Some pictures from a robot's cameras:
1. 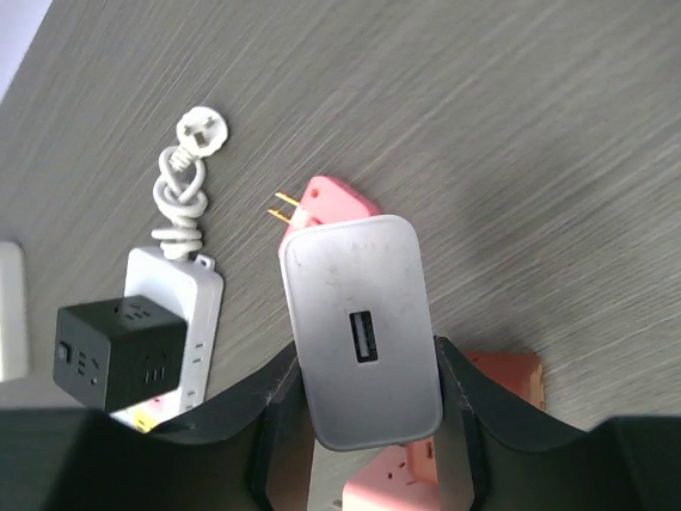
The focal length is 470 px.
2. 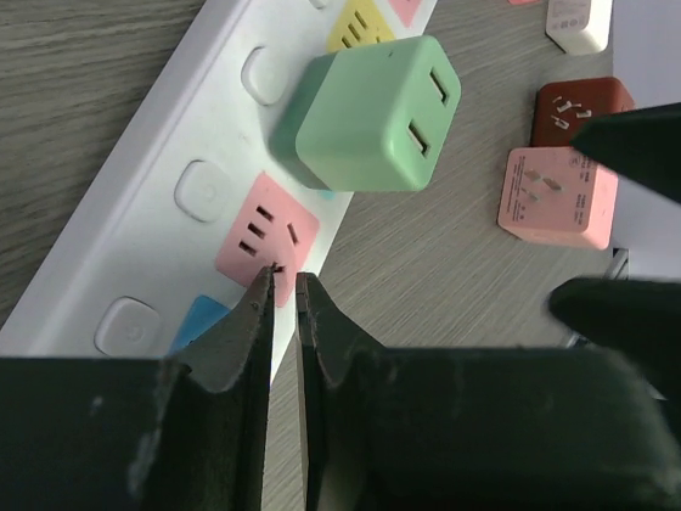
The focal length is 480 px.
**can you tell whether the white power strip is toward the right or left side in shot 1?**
Left.

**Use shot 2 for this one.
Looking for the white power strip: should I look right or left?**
Left.

